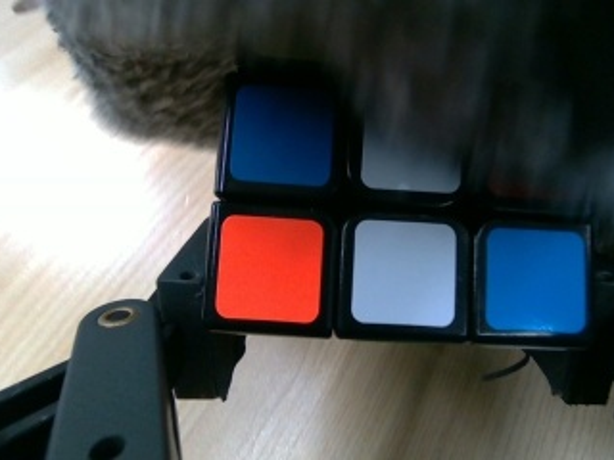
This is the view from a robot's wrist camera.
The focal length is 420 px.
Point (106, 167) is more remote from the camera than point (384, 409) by 10cm.
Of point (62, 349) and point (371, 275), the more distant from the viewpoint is point (62, 349).
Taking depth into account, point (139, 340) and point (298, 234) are 3cm apart.
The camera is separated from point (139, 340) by 7cm.
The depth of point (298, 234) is 7cm.
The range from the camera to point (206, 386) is 8cm.
